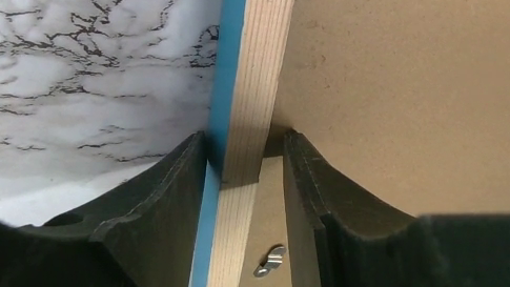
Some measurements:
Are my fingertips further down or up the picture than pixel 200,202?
Up.
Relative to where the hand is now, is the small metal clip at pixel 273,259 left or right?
Right.
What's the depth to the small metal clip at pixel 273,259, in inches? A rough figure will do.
About 8 in.
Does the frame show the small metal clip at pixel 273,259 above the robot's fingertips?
No.
